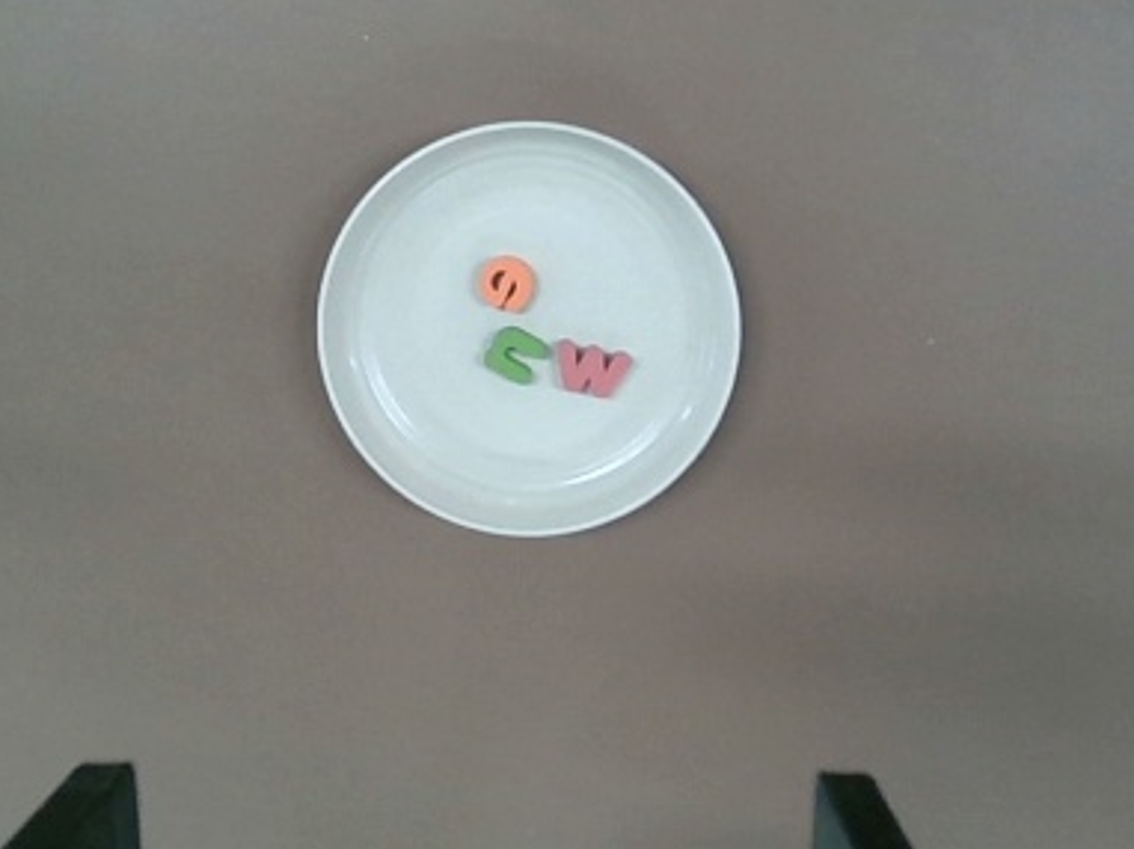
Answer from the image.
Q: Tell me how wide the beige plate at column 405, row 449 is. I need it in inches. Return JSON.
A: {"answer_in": 7.9}
